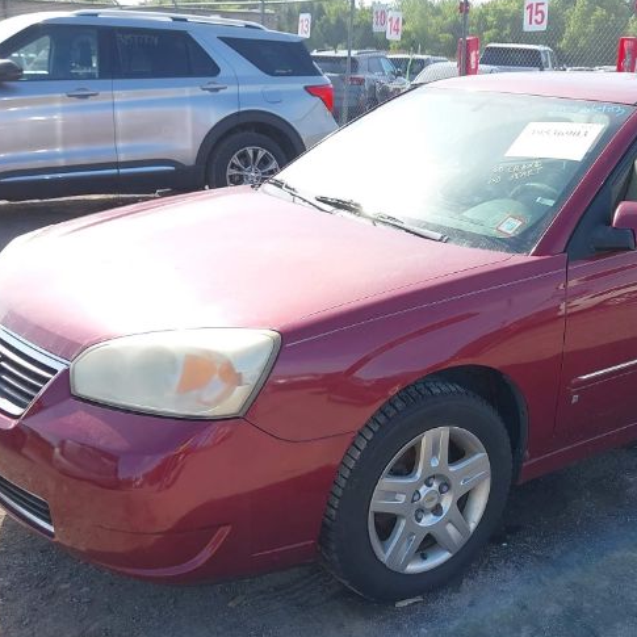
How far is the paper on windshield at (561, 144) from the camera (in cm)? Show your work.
Edges: (505, 155), (605, 125)
Actual size ~ 40.6 cm
Size in the image = sqrt((605 - 505)**2 + (155 - 125)**2) = 104 px
Focal length ~ 910 px
Depth = focal length * actual size / size in the image = 910 * 40.6 / 104 = 355.2 cm
